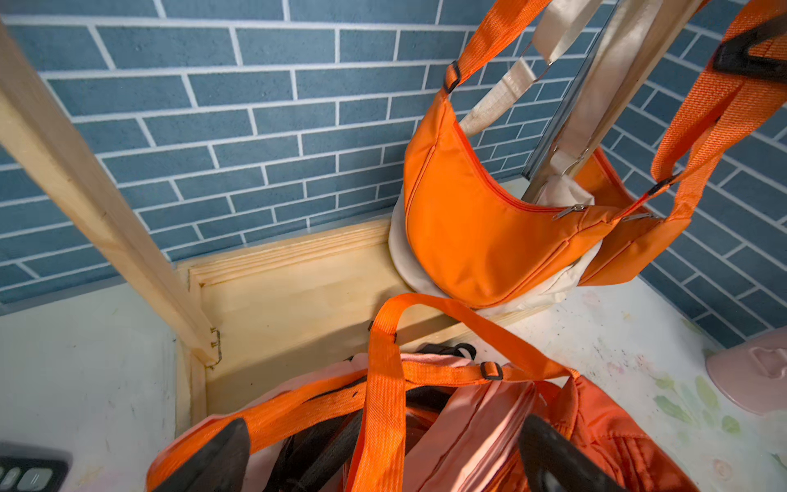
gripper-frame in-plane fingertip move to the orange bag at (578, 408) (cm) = right: 16, then down: 12
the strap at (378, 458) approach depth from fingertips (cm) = 6
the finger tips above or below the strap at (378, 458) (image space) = above
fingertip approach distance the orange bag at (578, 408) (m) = 0.09
